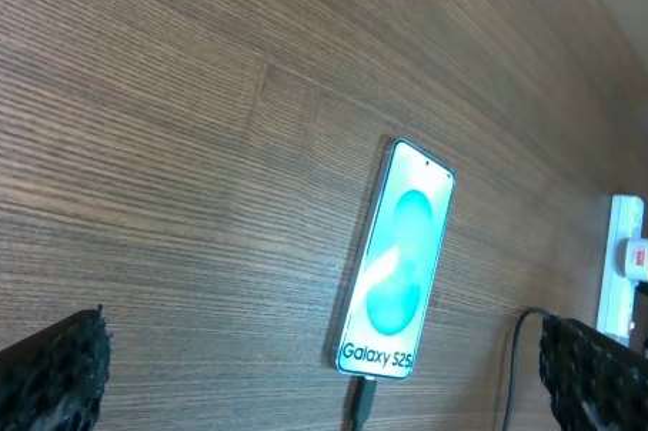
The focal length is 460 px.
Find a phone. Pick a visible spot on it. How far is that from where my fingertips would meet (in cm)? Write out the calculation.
Where the fingertips would meet: pixel (329, 338), depth ~ 9.5 cm
Phone: pixel (413, 194), depth ~ 30.4 cm
Ahead = object depth - fingertip depth = 30.4 - 9.5 = 20.9 cm
Right of the fingertips ~ 5.3 cm
Down from the fingertips ~ -2.1 cm
Distance = sqrt(ahead**2 + right**2 + down**2) = sqrt(20.9**2 + 5.3**2 + (-2.1)**2) = 21.7 cm
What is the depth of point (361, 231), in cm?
28.5
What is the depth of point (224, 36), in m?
0.22
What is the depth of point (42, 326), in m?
0.17
